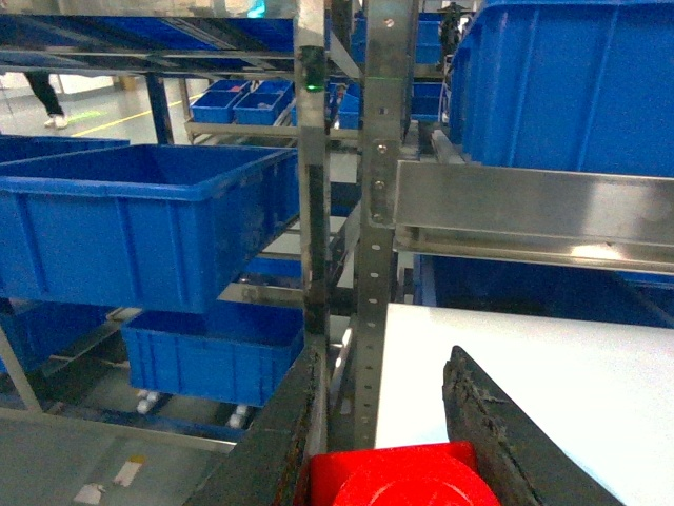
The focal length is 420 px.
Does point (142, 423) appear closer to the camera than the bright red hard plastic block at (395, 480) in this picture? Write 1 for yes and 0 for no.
0

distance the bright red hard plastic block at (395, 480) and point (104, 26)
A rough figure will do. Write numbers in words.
Sixty-six centimetres.

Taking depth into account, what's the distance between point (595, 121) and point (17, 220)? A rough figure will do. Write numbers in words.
Sixty-six centimetres.

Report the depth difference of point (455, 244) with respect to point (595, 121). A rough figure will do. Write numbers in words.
Eleven centimetres.

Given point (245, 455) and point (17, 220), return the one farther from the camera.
Point (17, 220).

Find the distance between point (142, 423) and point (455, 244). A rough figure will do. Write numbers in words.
Eighty centimetres.

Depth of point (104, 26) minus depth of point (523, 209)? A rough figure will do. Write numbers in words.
Eleven centimetres.

